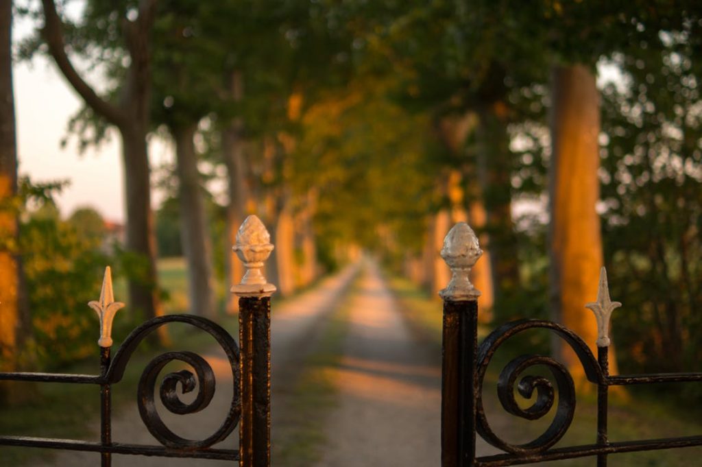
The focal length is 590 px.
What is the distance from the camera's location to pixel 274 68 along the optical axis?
21.0 metres

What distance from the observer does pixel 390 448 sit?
21.0 feet

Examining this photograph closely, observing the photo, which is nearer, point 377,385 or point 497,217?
point 377,385

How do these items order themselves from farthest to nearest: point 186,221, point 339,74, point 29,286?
point 339,74 > point 186,221 > point 29,286

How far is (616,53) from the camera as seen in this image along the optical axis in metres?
9.51

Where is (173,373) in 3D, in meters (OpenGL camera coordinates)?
(-0.82, -0.65, -2.75)

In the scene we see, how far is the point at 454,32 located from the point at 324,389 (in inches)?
216

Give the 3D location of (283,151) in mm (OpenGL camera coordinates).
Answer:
(-3049, 3714, -26859)

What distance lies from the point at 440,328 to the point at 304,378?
7.50 meters

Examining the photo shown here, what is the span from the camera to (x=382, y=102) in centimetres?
2423

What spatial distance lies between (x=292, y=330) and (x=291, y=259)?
13.5m

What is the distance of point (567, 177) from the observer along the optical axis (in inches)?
349

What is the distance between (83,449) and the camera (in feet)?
9.37

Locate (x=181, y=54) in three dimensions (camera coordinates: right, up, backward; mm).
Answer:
(-4044, 4265, -14180)

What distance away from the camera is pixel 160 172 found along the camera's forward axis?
19125 millimetres

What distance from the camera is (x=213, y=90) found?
667 inches

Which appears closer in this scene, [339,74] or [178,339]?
[178,339]

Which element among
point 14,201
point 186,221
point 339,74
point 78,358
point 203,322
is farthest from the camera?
point 339,74

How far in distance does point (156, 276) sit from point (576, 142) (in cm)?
823

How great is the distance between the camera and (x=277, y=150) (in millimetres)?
26984

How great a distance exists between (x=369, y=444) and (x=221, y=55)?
11.8 meters

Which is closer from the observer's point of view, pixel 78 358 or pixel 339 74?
pixel 78 358

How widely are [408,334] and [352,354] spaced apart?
3.48 metres
